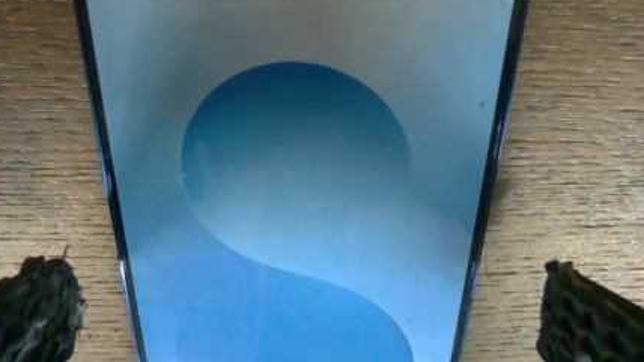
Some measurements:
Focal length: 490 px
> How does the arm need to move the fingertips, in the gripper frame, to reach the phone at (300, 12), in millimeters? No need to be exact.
2 millimetres left, 52 millimetres up, 12 millimetres forward
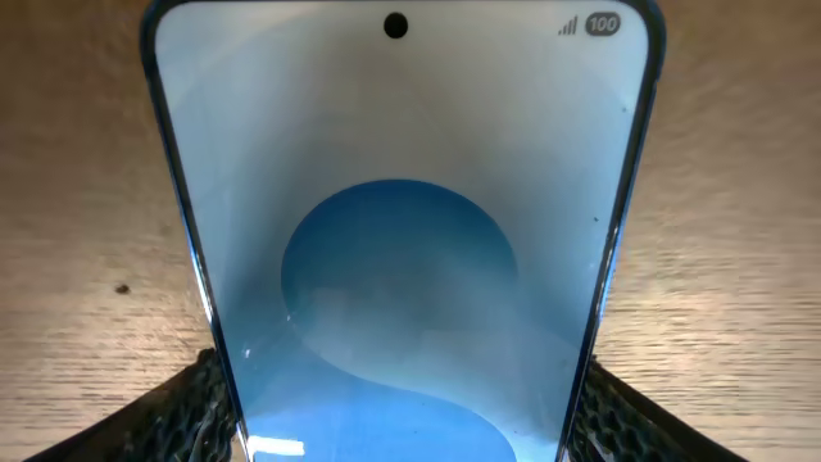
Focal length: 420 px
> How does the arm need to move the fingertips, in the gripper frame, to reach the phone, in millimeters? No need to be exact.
0 millimetres left, 56 millimetres up, 3 millimetres back
